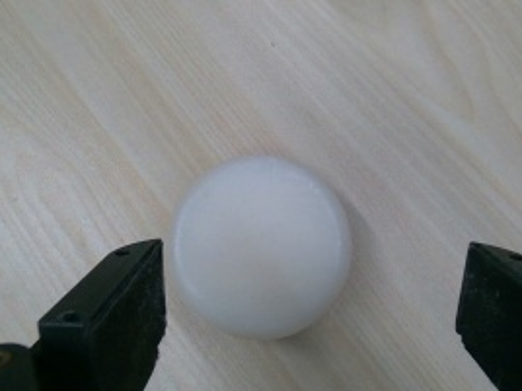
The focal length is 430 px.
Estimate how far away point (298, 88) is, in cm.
18.6
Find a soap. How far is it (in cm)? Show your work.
Location: (261, 246)
Endpoints: (261, 156), (261, 337)
Apparent span = 337 - 156 = 181 px
Physical span ≈ 6.2 cm
Depth = focal length * physical span / apparent span = 430 * 6.2 / 181 = 14.7 cm
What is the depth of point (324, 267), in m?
0.142
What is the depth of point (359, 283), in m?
0.176
